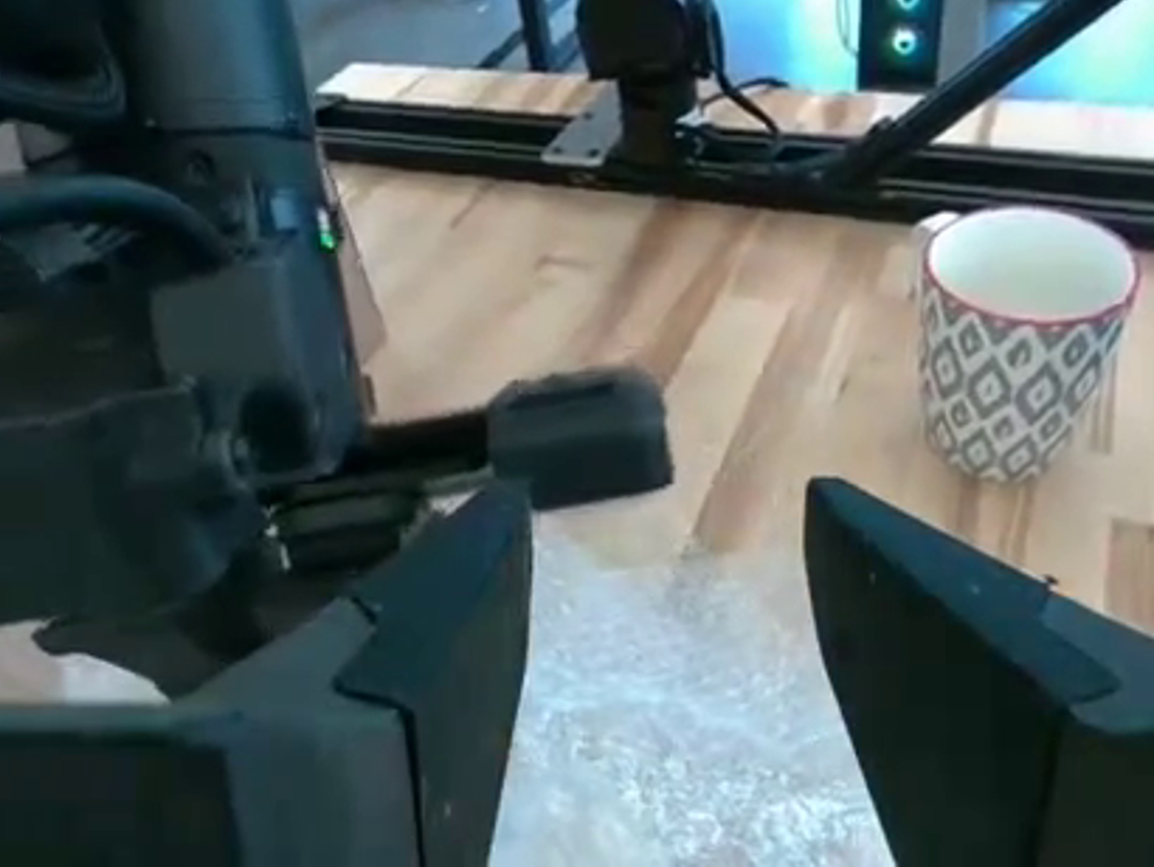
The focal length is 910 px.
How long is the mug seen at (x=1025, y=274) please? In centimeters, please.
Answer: My estimate is 12.3 cm.
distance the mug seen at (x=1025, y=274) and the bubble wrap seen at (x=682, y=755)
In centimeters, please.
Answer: Best guess: 24.4 cm.
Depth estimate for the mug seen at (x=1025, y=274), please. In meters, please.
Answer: About 0.385 m from the camera.
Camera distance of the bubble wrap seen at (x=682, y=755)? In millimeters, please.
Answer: Somewhere near 357 mm.
